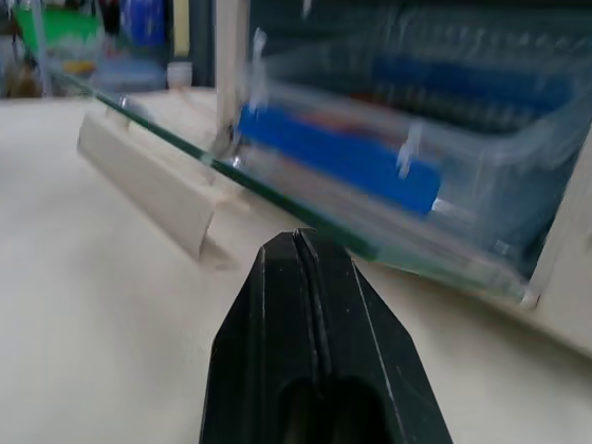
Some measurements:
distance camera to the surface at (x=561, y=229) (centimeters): 19
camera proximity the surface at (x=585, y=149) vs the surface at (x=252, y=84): surface at (x=585, y=149)
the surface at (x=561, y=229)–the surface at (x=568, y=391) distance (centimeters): 7
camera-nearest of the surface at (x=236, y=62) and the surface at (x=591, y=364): surface at (x=591, y=364)
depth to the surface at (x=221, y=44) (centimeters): 31
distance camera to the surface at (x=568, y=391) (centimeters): 19
